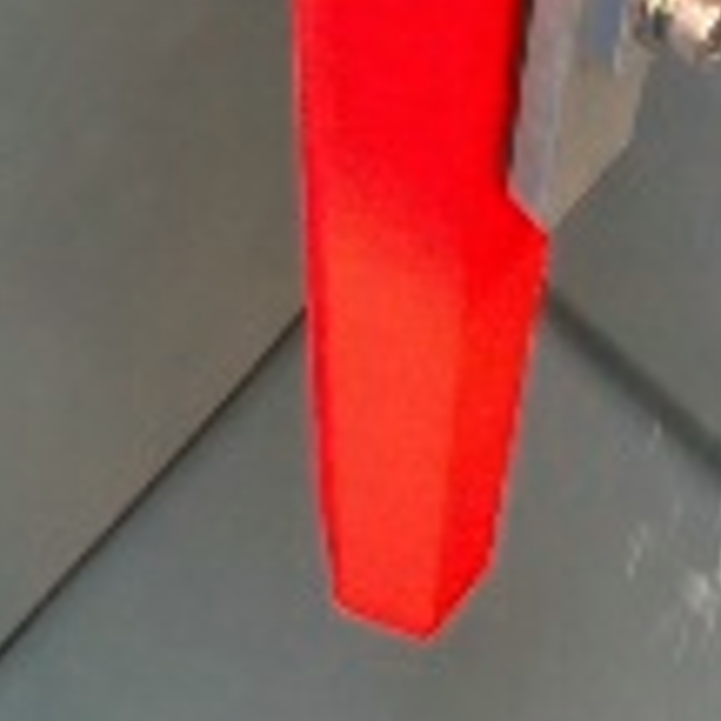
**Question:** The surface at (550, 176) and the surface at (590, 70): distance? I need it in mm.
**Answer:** 13 millimetres

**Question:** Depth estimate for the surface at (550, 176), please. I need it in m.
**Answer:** 0.136 metres

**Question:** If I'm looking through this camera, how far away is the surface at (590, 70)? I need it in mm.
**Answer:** 127 millimetres

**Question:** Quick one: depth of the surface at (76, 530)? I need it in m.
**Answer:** 0.395 metres

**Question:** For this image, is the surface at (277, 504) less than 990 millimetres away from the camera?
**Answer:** yes

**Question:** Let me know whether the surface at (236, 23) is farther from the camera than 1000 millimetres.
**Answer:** no

